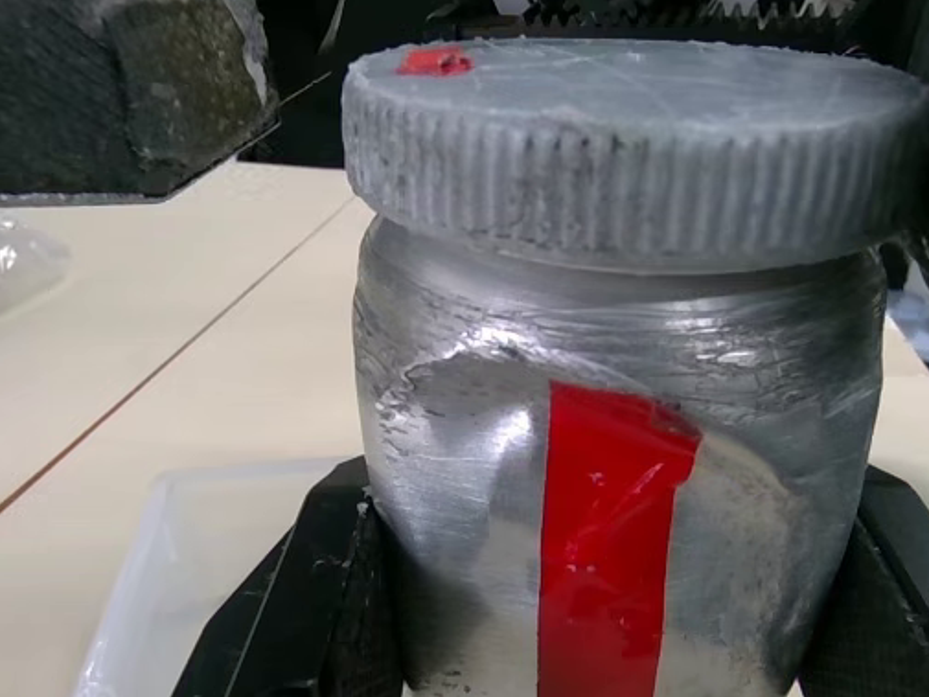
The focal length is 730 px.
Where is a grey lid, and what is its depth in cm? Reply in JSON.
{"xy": [631, 138], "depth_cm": 5.0}
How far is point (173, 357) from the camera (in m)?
0.340
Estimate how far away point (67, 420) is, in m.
0.289
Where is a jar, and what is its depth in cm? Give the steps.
Location: (613, 571)
Opposite edges: (365, 444), (867, 444)
Apparent size = 867 - 365 = 502 px
True size ≈ 4.6 cm
Depth = focal length * true size / apparent size = 730 * 4.6 / 502 = 6.7 cm
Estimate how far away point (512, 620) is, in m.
0.068
